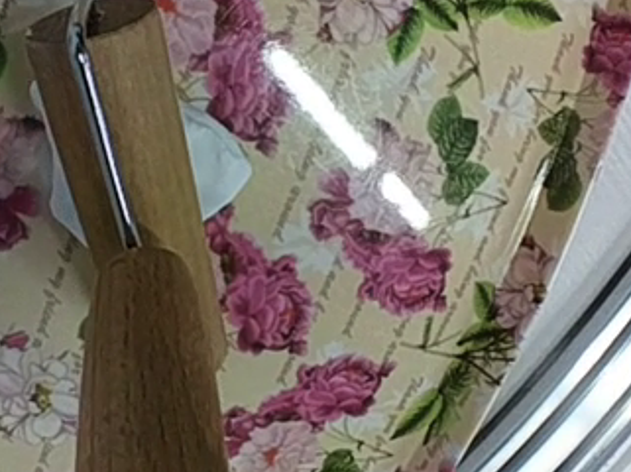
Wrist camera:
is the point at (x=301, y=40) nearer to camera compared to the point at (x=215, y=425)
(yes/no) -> No
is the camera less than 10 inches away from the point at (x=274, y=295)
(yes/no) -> Yes
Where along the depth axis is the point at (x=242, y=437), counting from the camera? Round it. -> About 9 inches
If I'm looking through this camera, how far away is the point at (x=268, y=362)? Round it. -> About 9 inches
